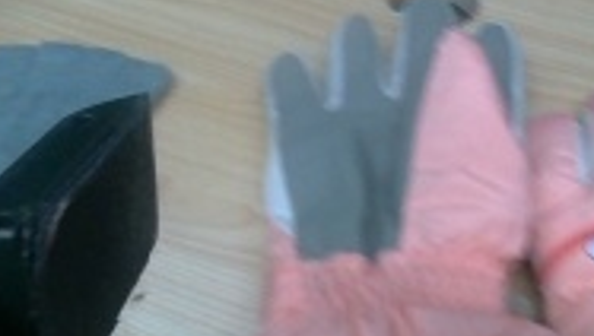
which one closer to camera, point (27, 204) or point (370, 96)? Reply in plain English. Answer: In the comparison between point (27, 204) and point (370, 96), the closer to the camera is point (27, 204).
Estimate how far point (408, 179) lies from point (27, 204) in the physical scene. Reply in plain English. Answer: The Euclidean distance from point (27, 204) to point (408, 179) measures 7.2 inches.
How far is point (408, 179) from me, looking through this camera? Reply in plain English. Answer: The camera depth at point (408, 179) is 9.4 inches.
What is the true 3D distance from point (42, 328) to point (392, 309)? Reply in plain English. Answer: The distance separating point (42, 328) and point (392, 309) is roughly 5.8 inches.
Measure the straight-line distance from point (567, 49) to point (370, 96). Reply in plain English. Answer: Straight-line distance, point (567, 49) to point (370, 96): 4.9 inches.
Between point (567, 49) and point (42, 328), which is nearer the lens? Reply in plain English. Answer: Out of point (42, 328) and point (567, 49), closest to the camera is point (42, 328).
